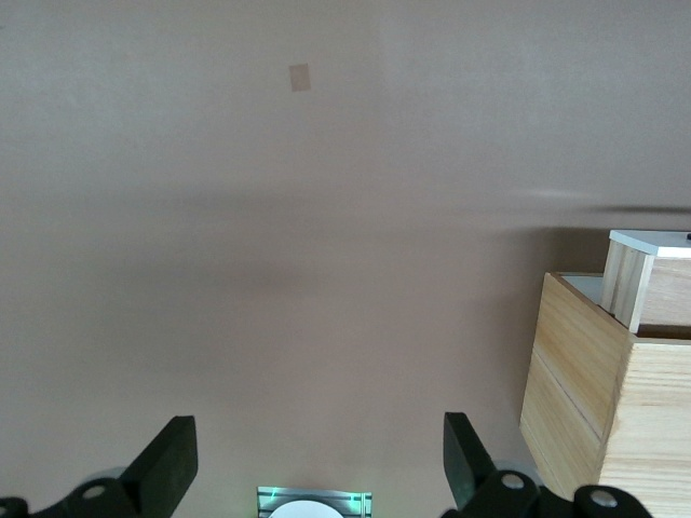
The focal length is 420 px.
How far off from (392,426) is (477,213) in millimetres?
353

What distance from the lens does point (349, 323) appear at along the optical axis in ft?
1.974

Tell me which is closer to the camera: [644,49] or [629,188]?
[644,49]

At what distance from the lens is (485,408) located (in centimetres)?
63.2

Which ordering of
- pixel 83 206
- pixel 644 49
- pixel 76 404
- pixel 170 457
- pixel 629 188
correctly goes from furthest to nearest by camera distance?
pixel 76 404, pixel 83 206, pixel 629 188, pixel 644 49, pixel 170 457

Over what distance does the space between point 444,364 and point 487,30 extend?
0.438 m

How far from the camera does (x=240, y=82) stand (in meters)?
0.509

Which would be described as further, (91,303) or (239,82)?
(91,303)

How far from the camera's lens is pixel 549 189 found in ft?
1.735

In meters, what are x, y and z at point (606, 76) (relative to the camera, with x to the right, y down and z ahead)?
(0.301, -0.220, 0.485)

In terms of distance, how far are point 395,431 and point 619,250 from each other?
1.352 feet

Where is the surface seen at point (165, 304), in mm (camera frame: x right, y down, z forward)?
(-267, 60, 607)

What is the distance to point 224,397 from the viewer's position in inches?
25.58

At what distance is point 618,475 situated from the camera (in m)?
0.408

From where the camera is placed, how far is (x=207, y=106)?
519mm

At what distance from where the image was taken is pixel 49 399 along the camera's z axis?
0.669 m

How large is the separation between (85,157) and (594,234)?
676mm
